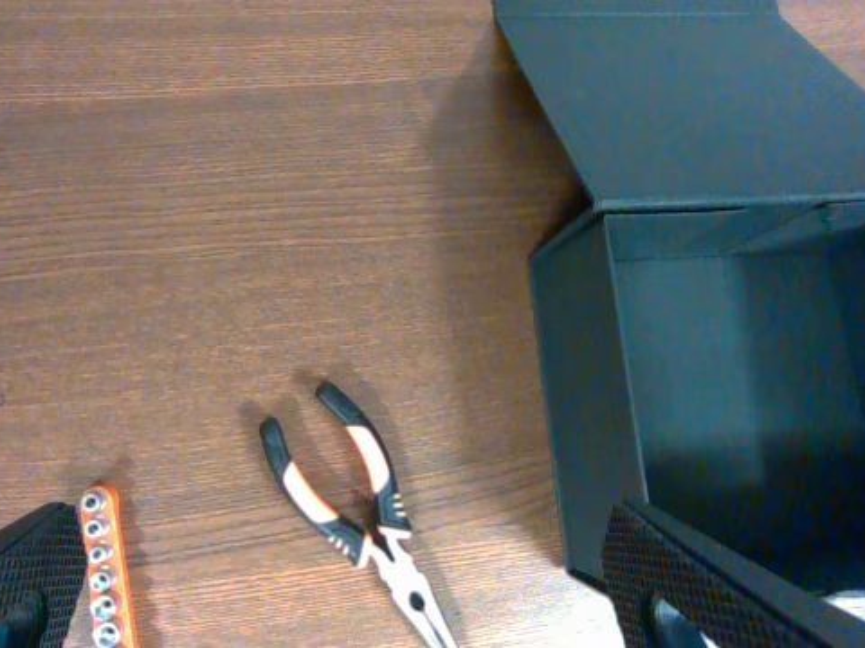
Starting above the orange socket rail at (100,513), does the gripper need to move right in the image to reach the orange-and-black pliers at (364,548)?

yes

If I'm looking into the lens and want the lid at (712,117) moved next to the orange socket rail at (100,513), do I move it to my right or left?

right

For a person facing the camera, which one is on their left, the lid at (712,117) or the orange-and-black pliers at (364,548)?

the lid

